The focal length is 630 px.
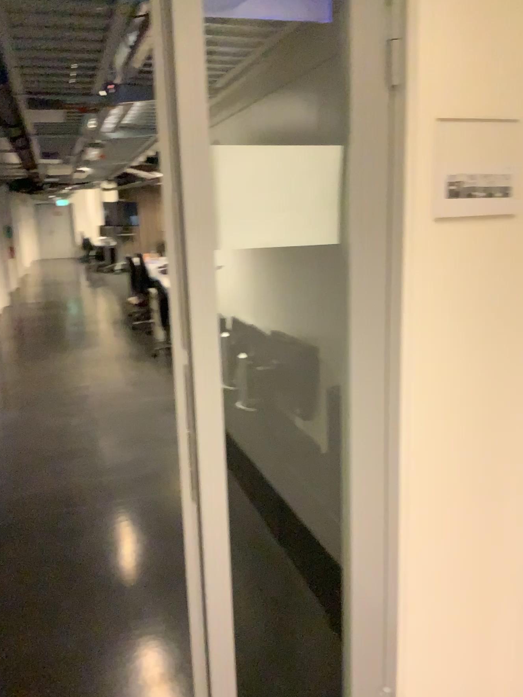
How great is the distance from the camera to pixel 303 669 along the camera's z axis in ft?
7.04

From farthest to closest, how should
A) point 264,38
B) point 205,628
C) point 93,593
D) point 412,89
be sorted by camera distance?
1. point 93,593
2. point 264,38
3. point 205,628
4. point 412,89

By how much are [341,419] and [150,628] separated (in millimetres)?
1366

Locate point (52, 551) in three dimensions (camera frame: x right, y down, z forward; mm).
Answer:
(-967, 941, 2925)

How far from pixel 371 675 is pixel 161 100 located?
1469mm

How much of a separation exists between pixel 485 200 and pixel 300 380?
4.88 ft

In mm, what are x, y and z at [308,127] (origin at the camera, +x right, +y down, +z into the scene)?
(217, -1009, 2877)

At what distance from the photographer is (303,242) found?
55.1 inches

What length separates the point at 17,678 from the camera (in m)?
2.13

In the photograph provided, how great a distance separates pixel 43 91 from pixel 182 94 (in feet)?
6.51

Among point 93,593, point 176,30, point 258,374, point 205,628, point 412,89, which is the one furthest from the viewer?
point 258,374

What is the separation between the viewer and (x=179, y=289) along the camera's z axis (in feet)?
4.33

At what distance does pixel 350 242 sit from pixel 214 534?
2.38 ft

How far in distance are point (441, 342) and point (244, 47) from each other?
5.43 ft

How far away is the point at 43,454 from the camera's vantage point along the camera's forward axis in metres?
4.05

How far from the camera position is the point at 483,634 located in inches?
67.5

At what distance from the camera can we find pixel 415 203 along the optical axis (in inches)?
55.4

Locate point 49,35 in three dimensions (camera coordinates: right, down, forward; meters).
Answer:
(-0.71, -1.04, 2.11)

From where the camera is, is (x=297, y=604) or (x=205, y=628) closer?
(x=205, y=628)

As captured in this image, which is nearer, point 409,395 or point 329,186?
point 329,186

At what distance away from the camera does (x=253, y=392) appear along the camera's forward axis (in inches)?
118

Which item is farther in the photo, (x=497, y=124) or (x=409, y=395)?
(x=409, y=395)

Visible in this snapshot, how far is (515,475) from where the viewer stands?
155cm
